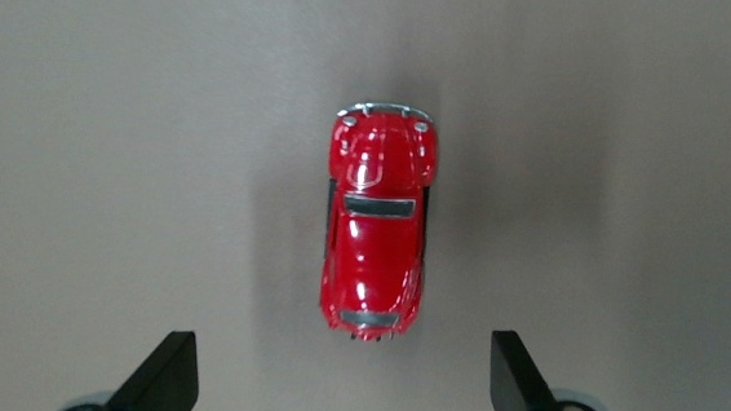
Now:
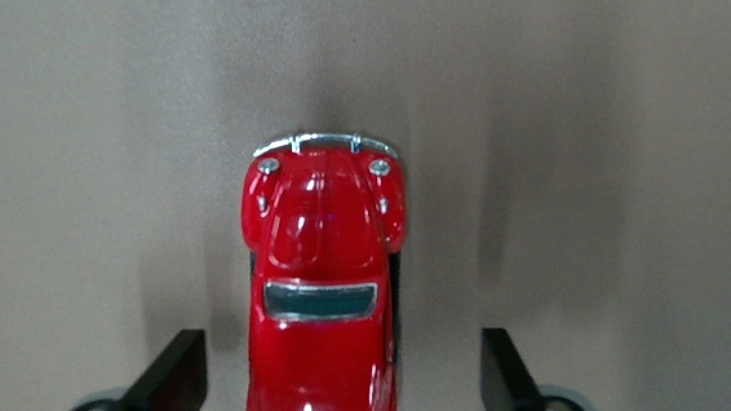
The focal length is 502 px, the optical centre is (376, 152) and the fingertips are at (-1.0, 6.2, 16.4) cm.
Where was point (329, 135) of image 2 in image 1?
[388, 104]
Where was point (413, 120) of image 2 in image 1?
[446, 98]
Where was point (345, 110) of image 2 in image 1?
[399, 87]
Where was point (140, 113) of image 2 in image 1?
[264, 81]
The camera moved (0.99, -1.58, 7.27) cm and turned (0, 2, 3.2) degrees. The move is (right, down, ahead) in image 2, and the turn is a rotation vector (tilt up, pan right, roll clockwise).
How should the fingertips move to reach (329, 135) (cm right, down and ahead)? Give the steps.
Match in image 1: (388, 104)
Lens distortion: small
Corrected for the turn = (388, 104) rotated by (0, -2, -3.2) degrees = (368, 104)
Parallax in x = 368 - 329 = 39 px
Pixels from centre = 368 - 376 = -8 px
Depth = (focal length * move right - pixels from centre * move ahead) / parallax = (502 * 0.99 - (-8) * 7.27) / 39 = (496.98 - (-58.16)) / 39 = 555.14 / 39 = 14.2 cm
Right of the camera = (x - centre x) * depth / focal length = (329 - 376) * 14.2 / 502 = -1.3 cm
Down from the camera = (y - centre y) * depth / focal length = (135 - 152) * 14.2 / 502 = -0.5 cm
Offset = (right, down, depth) - fingertips = (-1.3, -0.5, 14.2) - (-1.0, 6.2, 16.4) = (-0.3, -6.7, -2.2) cm
Between the fingers? no
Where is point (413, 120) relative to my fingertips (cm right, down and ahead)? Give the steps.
Match in image 1: (446, 98)
Lens distortion: small
Corrected for the turn = (446, 98) rotated by (0, -2, -3.2) degrees = (425, 95)
Parallax in y = 95 - 120 = -25 px
Pixels from centre = 95 - 152 = -57 px
Depth = (focal length * move down - pixels from centre * move ahead) / parallax = (502 * (-1.58) - (-57) * 7.27) / (-25) = (-793.16 - (-414.39)) / (-25) = -378.77 / (-25) = 15.2 cm
Right of the camera = (x - centre x) * depth / focal length = (413 - 376) * 15.2 / 502 = 1.1 cm
Down from the camera = (y - centre y) * depth / focal length = (120 - 152) * 15.2 / 502 = -1.0 cm
Offset = (right, down, depth) - fingertips = (1.1, -1.0, 15.2) - (-1.0, 6.2, 16.4) = (2.1, -7.2, -1.2) cm
Between the fingers? no
